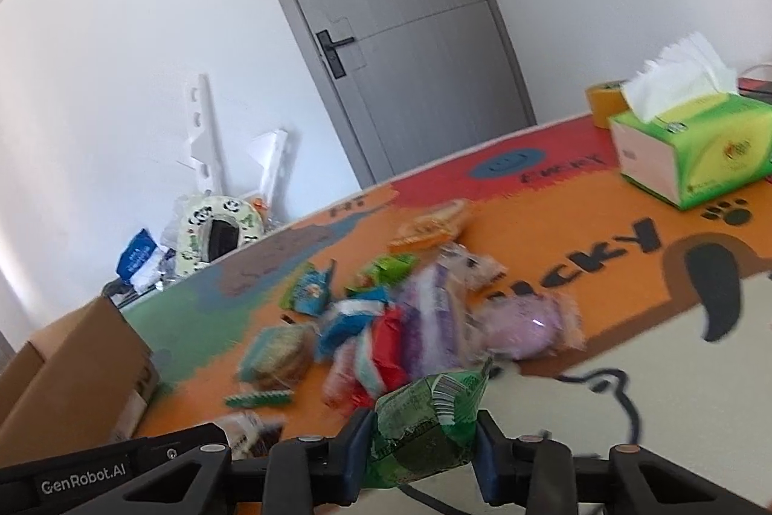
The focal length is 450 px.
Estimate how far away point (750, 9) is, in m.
0.490
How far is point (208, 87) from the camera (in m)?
1.638
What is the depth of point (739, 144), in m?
0.265
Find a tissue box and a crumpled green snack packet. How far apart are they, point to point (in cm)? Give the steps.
Tissue box: at (704, 148), depth ~ 26.5 cm
Crumpled green snack packet: at (426, 436), depth ~ 12.0 cm
Offset across the image ~ 25.2 cm
Depth offset = 26.5 - 12.0 = 14.5 cm
Straight-line distance = sqrt(offset across the image**2 + depth offset**2) = sqrt(25.2**2 + 14.5**2) = 29.1 cm
